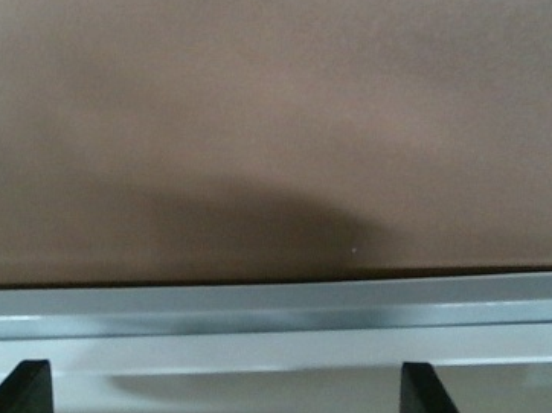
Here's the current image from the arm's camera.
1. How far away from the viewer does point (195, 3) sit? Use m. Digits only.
0.128
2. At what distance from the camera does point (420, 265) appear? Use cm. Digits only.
17.6
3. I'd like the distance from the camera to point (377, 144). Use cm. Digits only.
15.0
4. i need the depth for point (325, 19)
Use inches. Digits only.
5.1
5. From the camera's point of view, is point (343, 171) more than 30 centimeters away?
no
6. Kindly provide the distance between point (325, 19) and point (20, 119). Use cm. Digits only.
7.9
